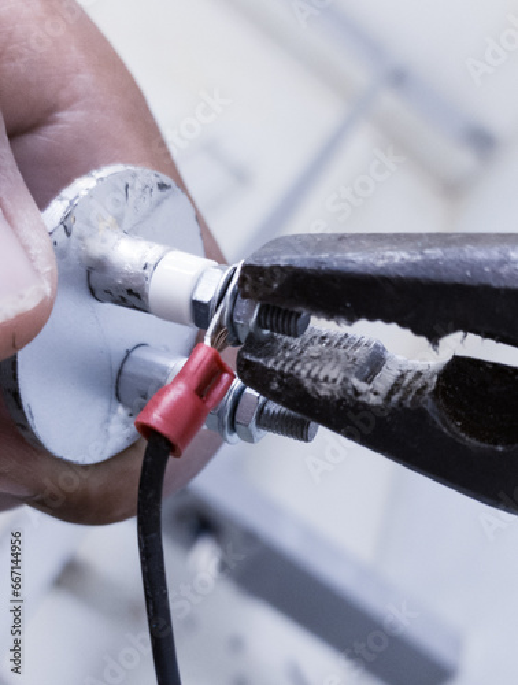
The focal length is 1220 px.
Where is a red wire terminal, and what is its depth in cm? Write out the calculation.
Pixel: (187, 399)
Edges: (147, 439), (221, 358)
Size in pixels = √((221 − 147)² + (439 − 358)²) = 110 px
Physical size ≈ 1.2 cm
Distance from the camera = focal length × physical size ÷ size in pixels = 1220 × 1.2 ÷ 110 = 13.3 cm
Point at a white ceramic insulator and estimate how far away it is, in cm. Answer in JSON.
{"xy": [176, 285], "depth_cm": 14.0}
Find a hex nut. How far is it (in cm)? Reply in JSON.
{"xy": [248, 417], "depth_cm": 14.8}
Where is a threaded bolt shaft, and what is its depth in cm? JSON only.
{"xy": [285, 422], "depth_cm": 14.4}
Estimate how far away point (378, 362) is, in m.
0.131
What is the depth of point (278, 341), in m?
0.133
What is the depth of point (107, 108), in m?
0.187
